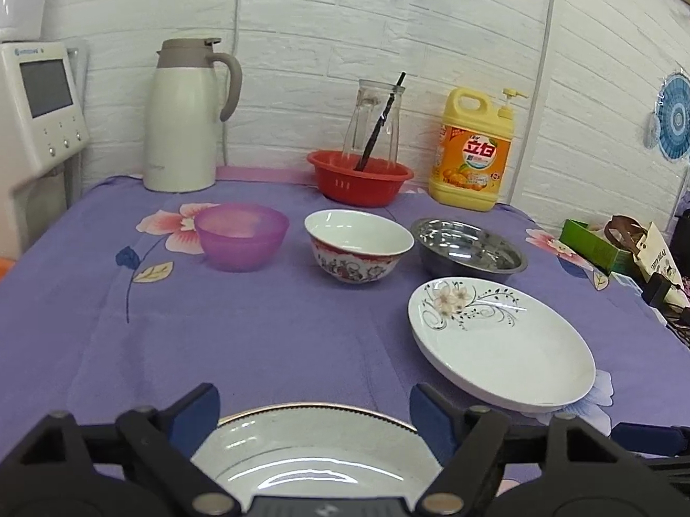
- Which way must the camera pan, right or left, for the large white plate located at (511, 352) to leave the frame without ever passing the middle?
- left
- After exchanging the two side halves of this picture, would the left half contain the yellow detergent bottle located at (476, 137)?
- yes
